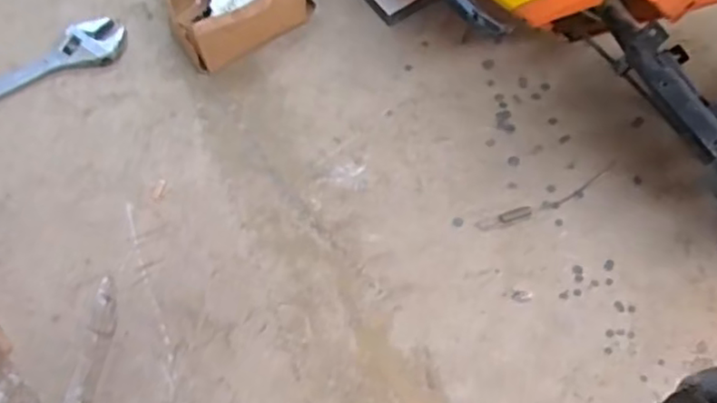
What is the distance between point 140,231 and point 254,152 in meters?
0.190

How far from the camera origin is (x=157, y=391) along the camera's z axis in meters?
0.761

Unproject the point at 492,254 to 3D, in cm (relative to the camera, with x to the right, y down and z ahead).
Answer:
(17.1, 6.8, 80.7)

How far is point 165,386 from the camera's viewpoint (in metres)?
0.762

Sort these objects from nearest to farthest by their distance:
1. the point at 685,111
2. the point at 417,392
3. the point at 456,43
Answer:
the point at 685,111
the point at 417,392
the point at 456,43

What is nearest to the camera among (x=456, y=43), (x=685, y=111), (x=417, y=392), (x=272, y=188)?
(x=685, y=111)

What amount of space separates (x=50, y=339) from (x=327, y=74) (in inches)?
20.72

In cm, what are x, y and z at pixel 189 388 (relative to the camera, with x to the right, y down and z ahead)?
(-20.2, 22.4, 76.1)

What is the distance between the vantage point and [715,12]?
1.000 m

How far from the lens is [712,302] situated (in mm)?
756

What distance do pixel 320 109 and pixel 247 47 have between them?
0.144 meters

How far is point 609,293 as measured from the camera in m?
0.769

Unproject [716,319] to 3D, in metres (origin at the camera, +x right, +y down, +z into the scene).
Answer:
(0.426, 0.140, 0.746)

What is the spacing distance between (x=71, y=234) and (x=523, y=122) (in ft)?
2.112

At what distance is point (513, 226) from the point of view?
2.699 ft

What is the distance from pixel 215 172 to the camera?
2.959 ft

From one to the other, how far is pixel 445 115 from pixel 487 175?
11.6 centimetres

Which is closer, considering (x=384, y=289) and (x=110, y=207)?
(x=384, y=289)

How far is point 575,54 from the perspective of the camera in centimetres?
94.8

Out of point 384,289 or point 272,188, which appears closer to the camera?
point 384,289

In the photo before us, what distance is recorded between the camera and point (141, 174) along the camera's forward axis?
3.004ft

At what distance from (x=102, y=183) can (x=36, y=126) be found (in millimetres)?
155

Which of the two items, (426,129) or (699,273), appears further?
(426,129)
